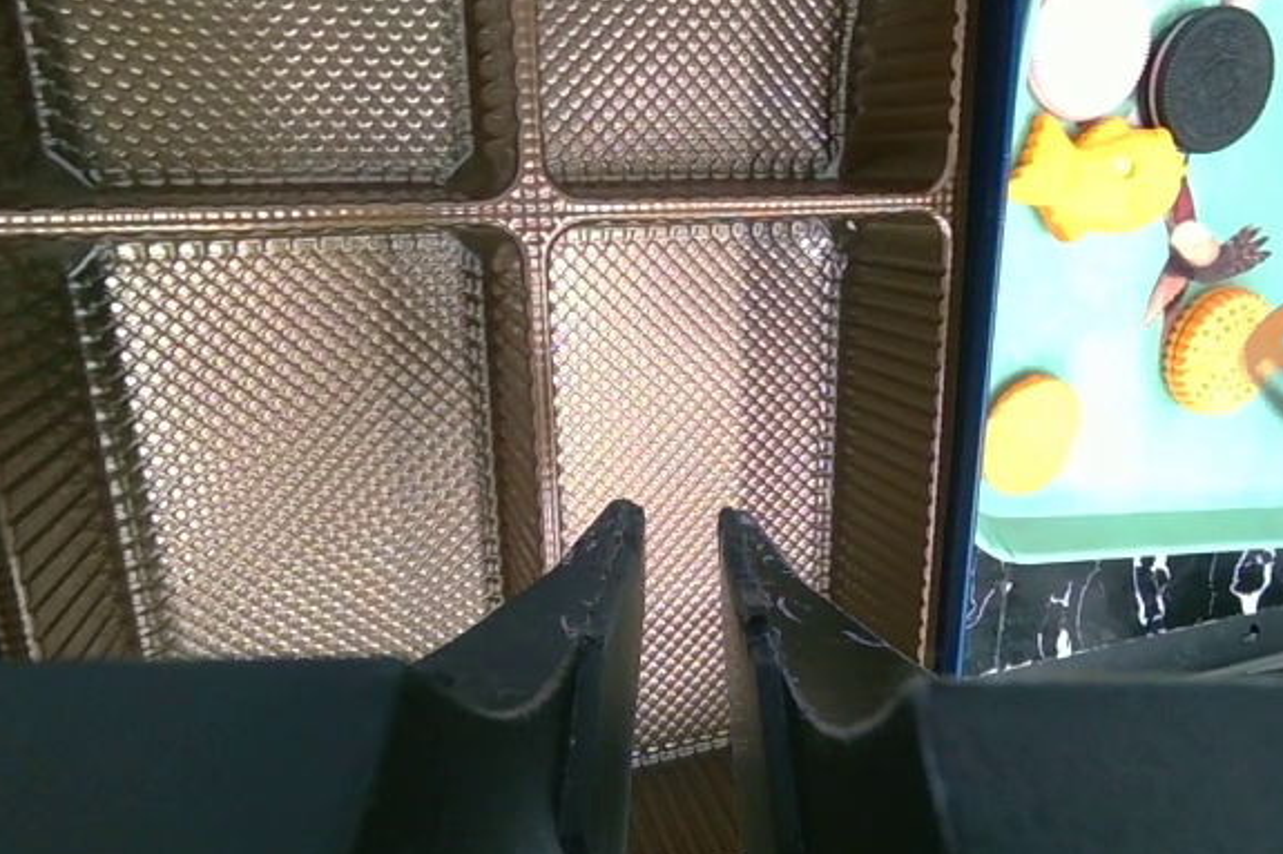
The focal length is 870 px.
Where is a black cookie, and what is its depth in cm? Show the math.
Position in the image: (1212, 68)
Opposite edges: (1191, 150), (1227, 7)
Size in the image = √((1227 − 1191)² + (150 − 7)²) = 147 px
Actual size ≈ 4.5 cm
Depth = focal length × actual size ÷ size in the image = 870 × 4.5 ÷ 147 = 26.6 cm
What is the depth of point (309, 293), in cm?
20.5
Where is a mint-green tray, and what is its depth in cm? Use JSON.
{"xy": [1163, 478], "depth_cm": 33.9}
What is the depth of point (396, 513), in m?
0.226
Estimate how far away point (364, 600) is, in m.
0.229
